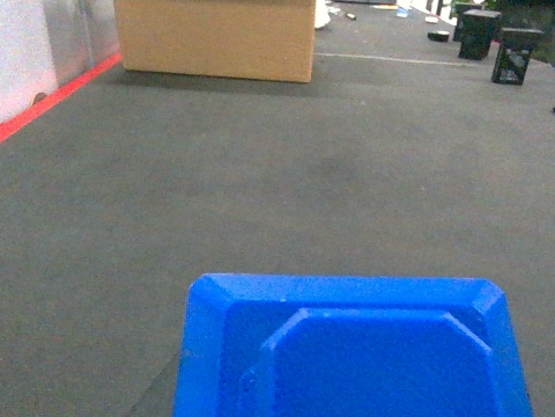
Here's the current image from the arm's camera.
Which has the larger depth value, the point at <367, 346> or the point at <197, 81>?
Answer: The point at <197, 81> is deeper.
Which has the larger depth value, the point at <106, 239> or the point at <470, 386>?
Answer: The point at <106, 239> is deeper.
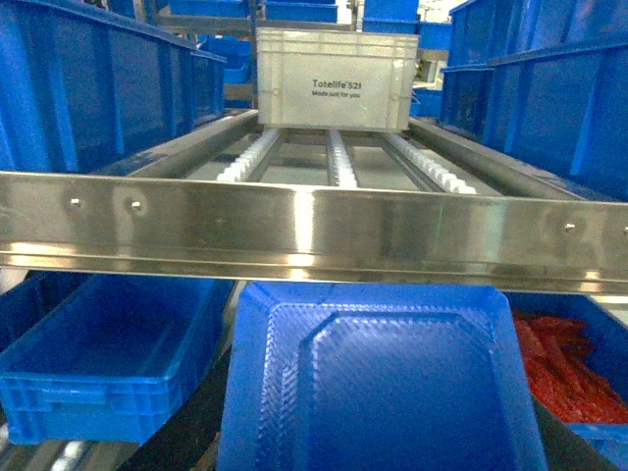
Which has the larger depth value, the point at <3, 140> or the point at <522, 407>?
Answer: The point at <3, 140> is deeper.
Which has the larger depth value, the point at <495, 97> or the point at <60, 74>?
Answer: The point at <495, 97> is deeper.
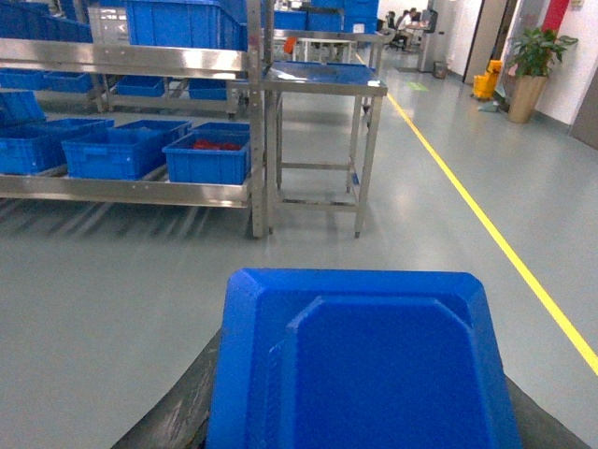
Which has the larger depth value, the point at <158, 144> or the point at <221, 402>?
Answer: The point at <158, 144> is deeper.
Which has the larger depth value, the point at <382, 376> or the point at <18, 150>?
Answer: The point at <18, 150> is deeper.
